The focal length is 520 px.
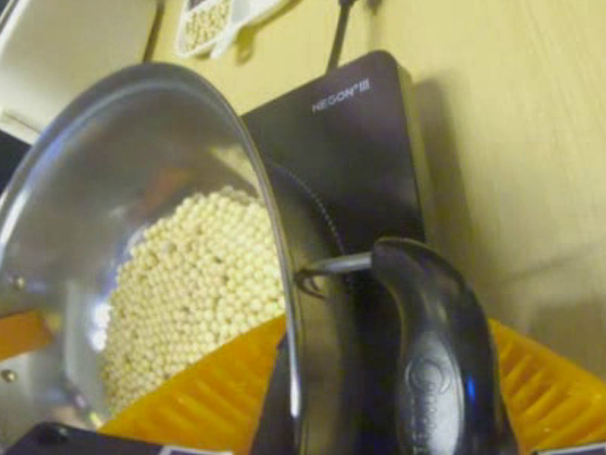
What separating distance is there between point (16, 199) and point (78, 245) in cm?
5.3

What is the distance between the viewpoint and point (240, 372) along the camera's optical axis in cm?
11.9

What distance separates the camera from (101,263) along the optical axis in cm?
30.3

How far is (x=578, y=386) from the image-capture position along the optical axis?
9.6cm

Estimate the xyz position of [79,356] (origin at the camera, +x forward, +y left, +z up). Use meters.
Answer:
(0.290, 0.140, -0.098)

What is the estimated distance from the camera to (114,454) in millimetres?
76

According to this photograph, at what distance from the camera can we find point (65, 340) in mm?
294

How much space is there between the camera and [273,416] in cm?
10.1

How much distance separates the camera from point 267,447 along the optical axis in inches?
3.58

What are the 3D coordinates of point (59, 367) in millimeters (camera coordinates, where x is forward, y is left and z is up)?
(286, 155, -108)

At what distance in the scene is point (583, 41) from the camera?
21.6cm

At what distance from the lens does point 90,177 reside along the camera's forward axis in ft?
0.95

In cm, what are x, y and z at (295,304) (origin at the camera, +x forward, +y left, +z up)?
(11.4, 0.2, -2.0)
